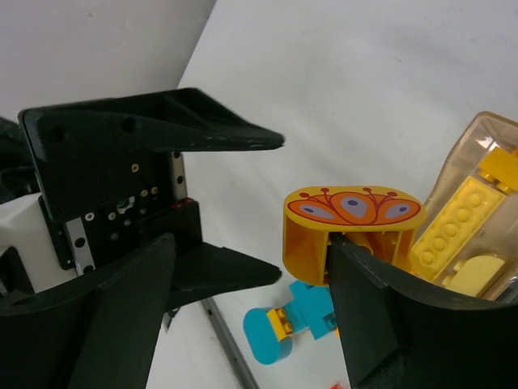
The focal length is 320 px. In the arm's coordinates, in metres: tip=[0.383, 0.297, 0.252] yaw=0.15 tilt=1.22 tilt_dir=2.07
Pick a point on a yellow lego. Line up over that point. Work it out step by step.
Yellow lego: at (475, 200)
Where the gripper would land: (414, 249)
Error right in the picture: about 0.058 m
Error up in the picture: about 0.037 m
Picture right, in the arm's axes = (cos(yaw), sin(yaw)) = (cos(0.15), sin(0.15)) = (0.989, 0.149)
Picture up, in the arm's axes = (-sin(yaw), cos(yaw)) = (-0.149, 0.989)
Move = error right * picture right + error up * picture up = 0.058 * (0.989, 0.149) + 0.037 * (-0.149, 0.989) = (0.052, 0.045) m
Goal = tip + move = (0.383, 0.297) + (0.052, 0.045) = (0.435, 0.342) m
Distance to move = sqrt(0.052^2 + 0.045^2) = 0.069 m
Lined up already (within 0.02 m)? 0.069 >= 0.02, so no
